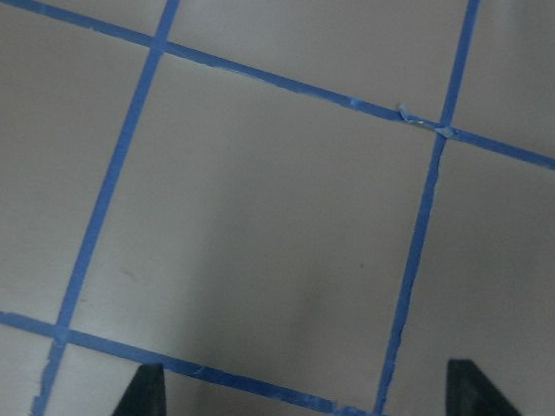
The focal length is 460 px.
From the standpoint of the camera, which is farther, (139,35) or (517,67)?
(517,67)

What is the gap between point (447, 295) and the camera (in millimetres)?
369

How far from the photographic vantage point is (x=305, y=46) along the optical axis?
0.390m

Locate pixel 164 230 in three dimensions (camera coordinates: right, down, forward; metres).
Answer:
(-0.087, 0.017, 0.356)

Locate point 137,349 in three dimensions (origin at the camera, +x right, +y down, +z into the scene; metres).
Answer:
(-0.104, 0.106, 0.342)

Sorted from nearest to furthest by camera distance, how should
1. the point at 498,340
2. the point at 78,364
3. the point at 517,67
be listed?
1. the point at 78,364
2. the point at 498,340
3. the point at 517,67

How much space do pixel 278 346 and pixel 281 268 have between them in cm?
5.9

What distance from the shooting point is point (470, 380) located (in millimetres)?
131

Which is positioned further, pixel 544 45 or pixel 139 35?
pixel 544 45

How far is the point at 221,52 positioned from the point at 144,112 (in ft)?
0.267

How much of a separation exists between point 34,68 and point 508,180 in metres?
0.398

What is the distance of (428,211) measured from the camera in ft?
1.239

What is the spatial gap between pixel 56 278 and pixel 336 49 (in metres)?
0.290

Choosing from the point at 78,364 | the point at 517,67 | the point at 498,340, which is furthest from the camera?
the point at 517,67

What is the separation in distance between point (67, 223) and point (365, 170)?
23.8cm

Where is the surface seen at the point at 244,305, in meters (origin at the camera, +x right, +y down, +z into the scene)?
(-0.025, 0.074, 0.353)

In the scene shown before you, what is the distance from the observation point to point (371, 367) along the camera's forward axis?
13.99 inches

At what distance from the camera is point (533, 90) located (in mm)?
403

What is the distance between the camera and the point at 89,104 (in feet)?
1.199

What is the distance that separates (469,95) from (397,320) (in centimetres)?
20.0

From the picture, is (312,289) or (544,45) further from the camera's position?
(544,45)

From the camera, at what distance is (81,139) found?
0.361 metres

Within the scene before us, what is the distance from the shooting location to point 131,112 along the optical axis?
0.367 m
